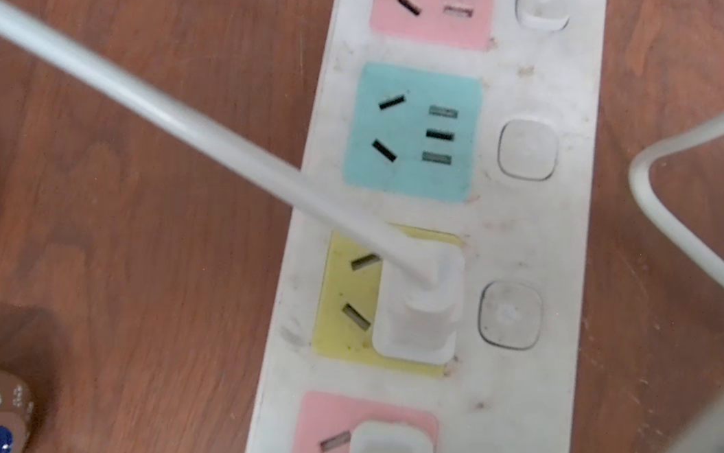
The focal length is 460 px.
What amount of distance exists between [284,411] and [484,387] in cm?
4.5

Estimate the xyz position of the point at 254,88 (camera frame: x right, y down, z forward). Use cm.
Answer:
(-3.6, -4.4, 16.3)

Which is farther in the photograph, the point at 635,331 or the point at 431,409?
the point at 635,331

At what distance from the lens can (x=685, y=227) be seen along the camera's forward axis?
14.3 centimetres

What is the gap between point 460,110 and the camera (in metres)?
0.117

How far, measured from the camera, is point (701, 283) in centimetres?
14.0

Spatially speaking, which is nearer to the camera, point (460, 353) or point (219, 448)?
point (460, 353)

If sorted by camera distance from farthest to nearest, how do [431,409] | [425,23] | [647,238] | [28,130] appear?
1. [28,130]
2. [647,238]
3. [425,23]
4. [431,409]

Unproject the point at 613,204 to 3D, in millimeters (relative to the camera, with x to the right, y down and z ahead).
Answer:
(83, -7, 147)

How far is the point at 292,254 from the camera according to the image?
4.38 inches

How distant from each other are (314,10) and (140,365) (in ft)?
0.409

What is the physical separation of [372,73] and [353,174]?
26mm

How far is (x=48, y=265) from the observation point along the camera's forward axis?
154mm

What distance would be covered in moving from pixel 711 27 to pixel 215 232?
0.184 metres

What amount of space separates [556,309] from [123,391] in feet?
0.418

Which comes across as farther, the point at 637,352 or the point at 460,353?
the point at 637,352

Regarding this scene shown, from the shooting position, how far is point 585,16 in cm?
12.0

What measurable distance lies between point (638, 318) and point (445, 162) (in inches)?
3.24

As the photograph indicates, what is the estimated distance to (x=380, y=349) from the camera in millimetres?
101

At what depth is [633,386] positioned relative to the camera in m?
0.134

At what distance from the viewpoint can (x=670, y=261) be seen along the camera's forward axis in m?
0.142

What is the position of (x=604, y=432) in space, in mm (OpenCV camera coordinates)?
(73, 58, 132)

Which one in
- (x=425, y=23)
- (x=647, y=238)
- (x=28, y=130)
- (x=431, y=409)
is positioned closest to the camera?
(x=431, y=409)
